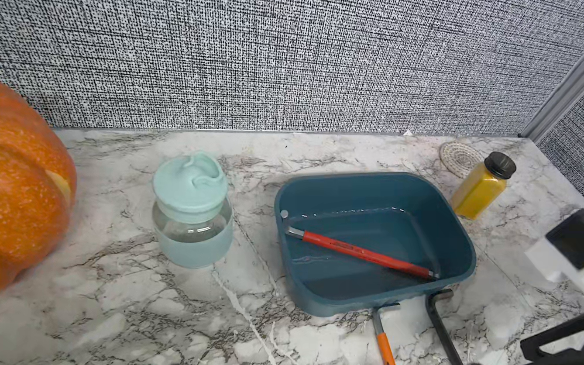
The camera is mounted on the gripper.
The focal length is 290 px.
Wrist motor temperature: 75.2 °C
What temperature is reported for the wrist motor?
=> 75.2 °C
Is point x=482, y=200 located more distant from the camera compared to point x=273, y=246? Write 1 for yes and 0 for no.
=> 1
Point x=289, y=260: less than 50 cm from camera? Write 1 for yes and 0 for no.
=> 1
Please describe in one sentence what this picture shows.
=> The picture shows a marble-patterned surface with a dark teal tray containing a slender red tool, a glass container with a light teal lid, a yellow bottle with a dark cap, part of an orange pumpkin-like object, and two more slender tools near the bottom edge.
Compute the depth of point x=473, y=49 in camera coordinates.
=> Close to 53.6 cm.
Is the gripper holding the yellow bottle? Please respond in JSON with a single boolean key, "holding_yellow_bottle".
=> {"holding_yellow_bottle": false}
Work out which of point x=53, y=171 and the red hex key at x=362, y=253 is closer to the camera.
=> Pretty sure it's point x=53, y=171.
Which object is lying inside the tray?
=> A slender red tool is lying inside the tray.
